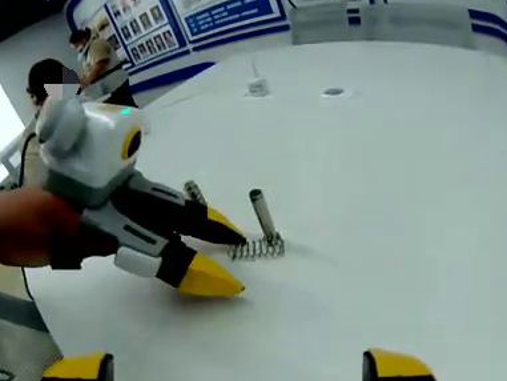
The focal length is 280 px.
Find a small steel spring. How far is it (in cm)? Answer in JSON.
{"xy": [268, 247], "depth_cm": 25.8}
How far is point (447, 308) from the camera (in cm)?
15.6
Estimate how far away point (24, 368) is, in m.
1.121
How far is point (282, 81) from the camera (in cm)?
61.3
